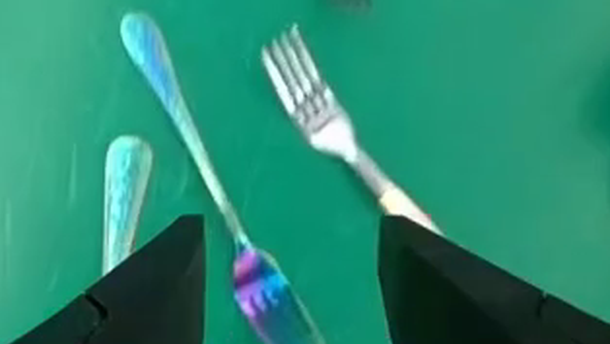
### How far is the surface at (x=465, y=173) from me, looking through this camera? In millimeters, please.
342 millimeters

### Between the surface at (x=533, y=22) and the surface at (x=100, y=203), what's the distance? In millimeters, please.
269 millimeters

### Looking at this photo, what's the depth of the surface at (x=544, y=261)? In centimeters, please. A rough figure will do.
35 centimeters

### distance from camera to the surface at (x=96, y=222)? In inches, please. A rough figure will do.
11 inches

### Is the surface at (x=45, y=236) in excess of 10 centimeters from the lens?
yep

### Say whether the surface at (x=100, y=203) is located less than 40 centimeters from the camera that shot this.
yep

